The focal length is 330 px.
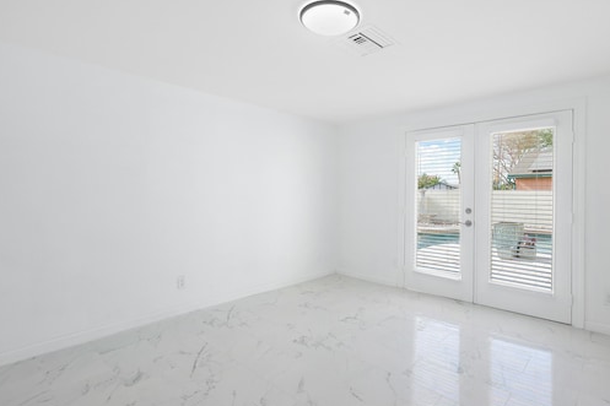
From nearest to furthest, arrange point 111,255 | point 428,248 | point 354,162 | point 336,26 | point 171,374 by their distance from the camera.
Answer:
point 336,26 < point 171,374 < point 111,255 < point 428,248 < point 354,162

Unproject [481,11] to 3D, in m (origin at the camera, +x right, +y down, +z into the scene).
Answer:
(1.08, -1.16, 1.89)

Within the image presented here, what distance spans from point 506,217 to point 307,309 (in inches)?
94.8

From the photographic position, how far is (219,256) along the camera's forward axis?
395 centimetres

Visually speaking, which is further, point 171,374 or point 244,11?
point 171,374

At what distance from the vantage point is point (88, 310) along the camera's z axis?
121 inches

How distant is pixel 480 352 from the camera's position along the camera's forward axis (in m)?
2.57

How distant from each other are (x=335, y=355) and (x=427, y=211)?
2.31 metres

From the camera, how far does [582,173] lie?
9.53 ft

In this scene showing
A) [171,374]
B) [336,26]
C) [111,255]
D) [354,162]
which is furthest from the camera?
[354,162]

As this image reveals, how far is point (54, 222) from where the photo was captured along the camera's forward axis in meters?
2.90

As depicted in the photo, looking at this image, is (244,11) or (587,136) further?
(587,136)

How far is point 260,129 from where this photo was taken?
14.1 feet

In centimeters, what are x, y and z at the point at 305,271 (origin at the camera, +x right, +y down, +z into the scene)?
(3, 100, 484)

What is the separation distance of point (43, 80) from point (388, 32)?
2.73m

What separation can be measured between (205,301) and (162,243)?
0.82 metres

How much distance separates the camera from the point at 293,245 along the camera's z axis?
471cm

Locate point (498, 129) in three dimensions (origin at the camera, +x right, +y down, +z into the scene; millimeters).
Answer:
(2154, -814, 3438)

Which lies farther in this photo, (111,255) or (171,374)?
(111,255)

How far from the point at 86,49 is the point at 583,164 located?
444 centimetres

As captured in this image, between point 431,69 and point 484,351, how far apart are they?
2.44 metres

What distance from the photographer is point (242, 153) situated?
4124 millimetres

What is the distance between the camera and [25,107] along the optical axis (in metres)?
2.78
